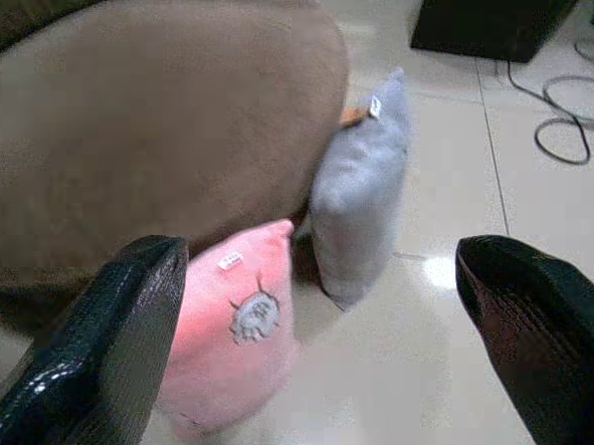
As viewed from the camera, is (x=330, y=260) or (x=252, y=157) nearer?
(x=252, y=157)

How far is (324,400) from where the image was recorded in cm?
72.7

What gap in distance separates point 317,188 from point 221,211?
0.466 feet

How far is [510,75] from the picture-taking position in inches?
49.41

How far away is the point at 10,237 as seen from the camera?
1.530 ft

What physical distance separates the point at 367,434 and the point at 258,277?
40.4cm

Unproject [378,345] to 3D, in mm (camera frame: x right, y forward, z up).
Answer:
(154, 783, -234)

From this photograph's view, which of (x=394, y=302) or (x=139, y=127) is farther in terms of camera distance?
(x=394, y=302)

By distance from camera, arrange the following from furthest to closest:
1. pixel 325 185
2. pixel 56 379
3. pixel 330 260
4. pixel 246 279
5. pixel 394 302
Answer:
pixel 394 302 > pixel 330 260 > pixel 325 185 > pixel 246 279 > pixel 56 379

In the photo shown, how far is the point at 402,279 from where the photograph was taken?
2.824ft

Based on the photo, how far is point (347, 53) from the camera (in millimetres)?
729

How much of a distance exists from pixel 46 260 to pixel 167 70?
0.313 meters

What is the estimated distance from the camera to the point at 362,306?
0.825 m

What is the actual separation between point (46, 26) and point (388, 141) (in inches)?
25.24

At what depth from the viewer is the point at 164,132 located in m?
0.527

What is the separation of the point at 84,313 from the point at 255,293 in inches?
16.71

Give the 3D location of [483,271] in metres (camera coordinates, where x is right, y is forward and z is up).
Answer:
(0.041, 0.091, -0.011)

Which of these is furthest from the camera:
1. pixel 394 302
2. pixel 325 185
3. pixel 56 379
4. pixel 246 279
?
pixel 394 302

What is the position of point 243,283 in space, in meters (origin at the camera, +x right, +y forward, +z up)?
(-0.062, 0.471, -0.071)

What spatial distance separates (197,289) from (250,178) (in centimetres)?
16.5

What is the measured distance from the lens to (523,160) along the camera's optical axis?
1.057 m

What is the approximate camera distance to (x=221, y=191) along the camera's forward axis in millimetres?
516

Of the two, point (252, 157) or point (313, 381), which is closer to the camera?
point (252, 157)
